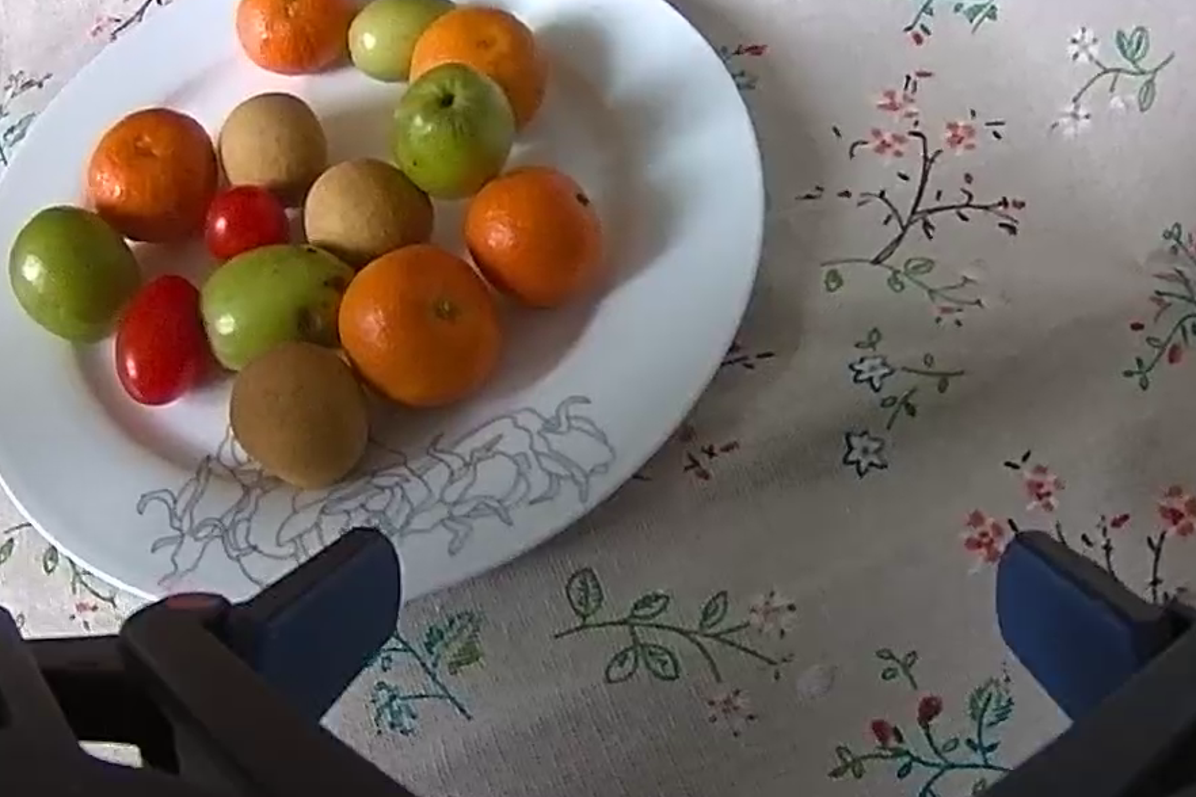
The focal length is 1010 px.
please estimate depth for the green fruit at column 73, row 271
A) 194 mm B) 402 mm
A)

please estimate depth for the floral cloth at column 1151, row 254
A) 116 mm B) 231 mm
B)

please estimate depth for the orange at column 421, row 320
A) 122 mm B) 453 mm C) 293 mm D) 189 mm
D)

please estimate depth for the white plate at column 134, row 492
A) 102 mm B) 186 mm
B)

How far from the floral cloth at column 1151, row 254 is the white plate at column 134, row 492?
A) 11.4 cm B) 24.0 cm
B)

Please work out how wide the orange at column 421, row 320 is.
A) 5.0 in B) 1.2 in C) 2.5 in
B)

